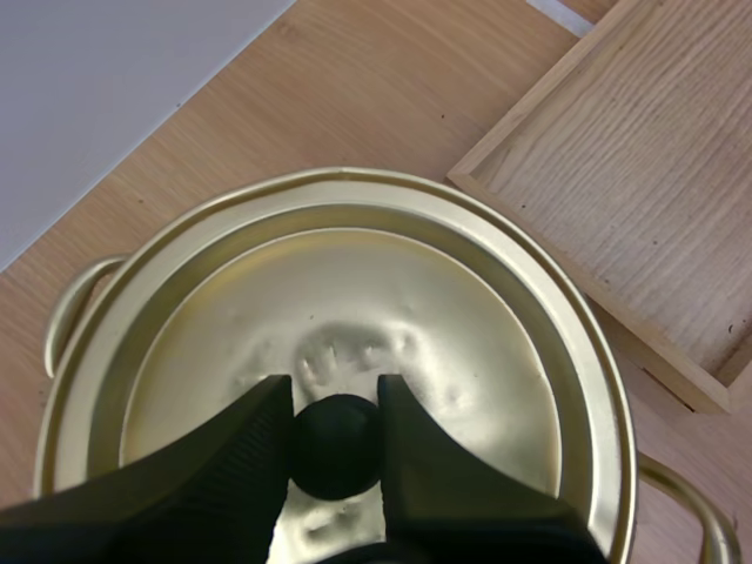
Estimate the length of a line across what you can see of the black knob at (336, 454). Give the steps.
Physical size: about 2.6 cm
Endpoints: (336, 395), (336, 499)
Size in the image = 499 - 395 = 104 px
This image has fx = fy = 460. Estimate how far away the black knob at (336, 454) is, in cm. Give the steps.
Depth = focal length * physical size / size in the image = 460 * 2.6 / 104 = 11.5 cm
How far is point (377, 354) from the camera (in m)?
0.15
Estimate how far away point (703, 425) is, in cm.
21.0
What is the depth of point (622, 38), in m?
0.24
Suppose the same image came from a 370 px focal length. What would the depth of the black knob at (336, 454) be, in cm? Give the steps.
Depth = focal length * physical size / size in the image = 370 * 2.6 / 104 = 9.2 cm
